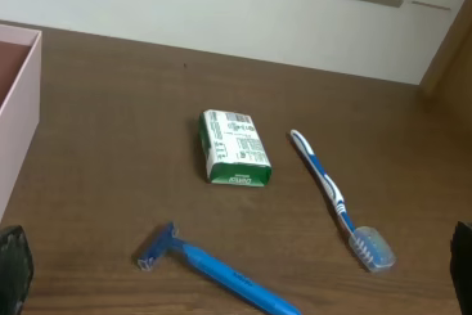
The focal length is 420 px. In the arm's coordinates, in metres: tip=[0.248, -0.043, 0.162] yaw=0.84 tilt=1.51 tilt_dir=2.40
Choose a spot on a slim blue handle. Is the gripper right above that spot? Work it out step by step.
Slim blue handle: at (203, 262)
Going straight down, the gripper lands: below the picture
Error right in the picture ≈ 0.021 m
Error up in the picture ≈ 0.132 m
Picture right, in the arm's axes = (cos(yaw), sin(yaw)) = (cos(0.84), sin(0.84)) = (0.667, 0.745)
Picture up, in the arm's axes = (-sin(yaw), cos(yaw)) = (-0.745, 0.667)
Move = error right * picture right + error up * picture up = 0.021 * (0.667, 0.745) + 0.132 * (-0.745, 0.667) = (-0.084, 0.104) m
Goal = tip + move = (0.248, -0.043) + (-0.084, 0.104) = (0.164, 0.061) m
Length of the move = sqrt((-0.084)^2 + 0.104^2) = 0.134 m
Lined up (within 0.02 m)? 0.134 >= 0.02, so no
